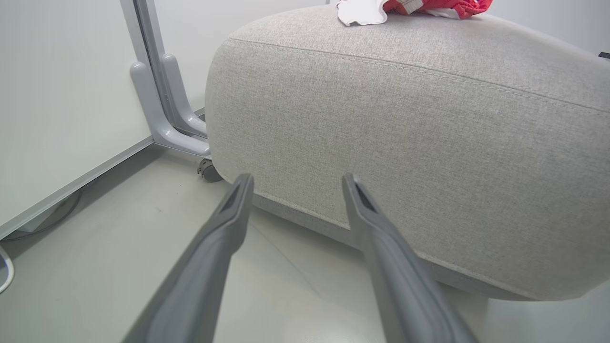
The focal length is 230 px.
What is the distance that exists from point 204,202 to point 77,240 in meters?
0.228

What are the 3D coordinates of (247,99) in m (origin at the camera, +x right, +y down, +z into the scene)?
(-0.071, -0.080, 0.286)

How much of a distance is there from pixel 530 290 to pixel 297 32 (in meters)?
0.409

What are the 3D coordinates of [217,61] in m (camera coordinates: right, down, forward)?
(-0.119, -0.138, 0.311)

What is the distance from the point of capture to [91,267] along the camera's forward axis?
371mm

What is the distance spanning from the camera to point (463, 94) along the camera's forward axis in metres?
0.206

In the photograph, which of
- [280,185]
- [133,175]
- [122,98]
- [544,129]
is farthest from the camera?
[133,175]

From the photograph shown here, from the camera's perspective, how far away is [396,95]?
22.3 centimetres

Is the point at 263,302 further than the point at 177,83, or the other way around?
the point at 177,83

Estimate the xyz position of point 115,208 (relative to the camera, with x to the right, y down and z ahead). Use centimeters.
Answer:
(-39.3, 9.4, 46.8)

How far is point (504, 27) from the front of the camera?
279 millimetres

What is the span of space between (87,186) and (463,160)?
2.323 feet

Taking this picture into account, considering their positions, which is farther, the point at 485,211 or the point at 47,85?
the point at 47,85

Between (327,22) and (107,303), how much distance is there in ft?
1.654

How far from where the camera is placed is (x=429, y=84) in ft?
0.702

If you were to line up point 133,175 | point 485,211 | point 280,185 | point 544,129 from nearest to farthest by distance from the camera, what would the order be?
point 544,129 → point 485,211 → point 280,185 → point 133,175

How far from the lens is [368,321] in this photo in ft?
1.129

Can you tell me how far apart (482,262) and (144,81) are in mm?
662

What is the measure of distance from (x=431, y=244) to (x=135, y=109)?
0.601 meters

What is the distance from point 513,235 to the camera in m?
0.229

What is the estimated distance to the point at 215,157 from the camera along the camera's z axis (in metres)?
0.384

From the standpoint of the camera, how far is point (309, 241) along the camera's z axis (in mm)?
445

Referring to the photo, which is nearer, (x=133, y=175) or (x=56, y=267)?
(x=56, y=267)
